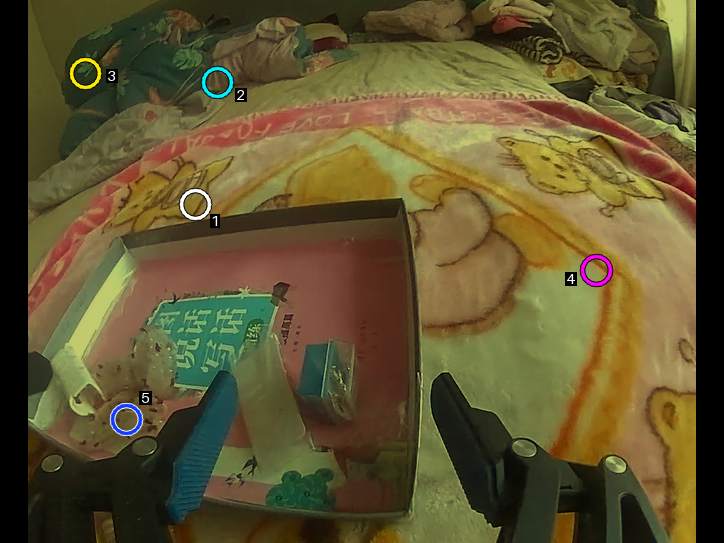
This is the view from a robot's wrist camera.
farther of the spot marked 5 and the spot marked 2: spot marked 2
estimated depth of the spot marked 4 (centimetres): 23.8
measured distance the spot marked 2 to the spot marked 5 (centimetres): 120.4
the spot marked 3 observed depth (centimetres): 80.4
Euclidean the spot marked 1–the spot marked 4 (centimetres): 44.1
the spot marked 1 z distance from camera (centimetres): 39.3
